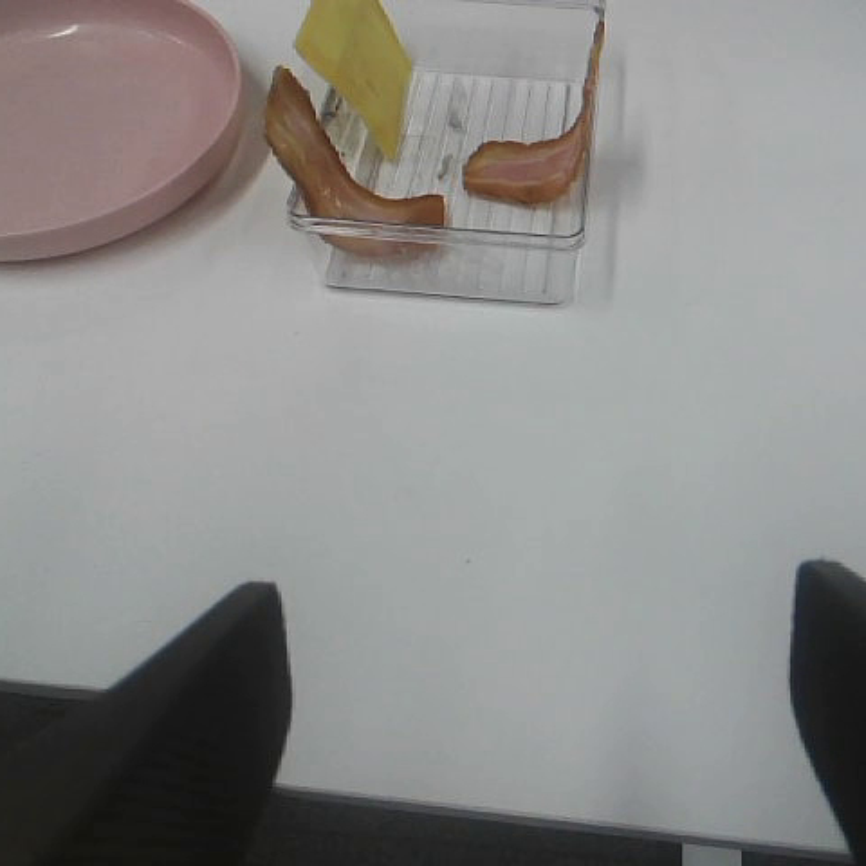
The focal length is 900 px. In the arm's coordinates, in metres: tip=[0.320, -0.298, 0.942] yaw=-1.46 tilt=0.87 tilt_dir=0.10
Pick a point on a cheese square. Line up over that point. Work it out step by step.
Cheese square: pixel (359, 71)
Where the gripper would land: (506, 795)
Gap right in the image: about -0.075 m
Gap up in the image: about 0.333 m
Image right, in the arm's axes = (cos(yaw), sin(yaw)) = (cos(-1.46), sin(-1.46)) = (0.111, -0.994)
Image up, in the arm's axes = (-sin(yaw), cos(yaw)) = (0.994, 0.111)
Move = gap right * image right + gap up * image up = -0.075 * (0.111, -0.994) + 0.333 * (0.994, 0.111) = (0.323, 0.112) m
Target = tip + move = (0.320, -0.298) + (0.323, 0.112) = (0.643, -0.186) m
Length of the move = sqrt(0.323^2 + 0.112^2) = 0.342 m
Lined up before moving (within 0.02 m)? 0.342 >= 0.02, so no
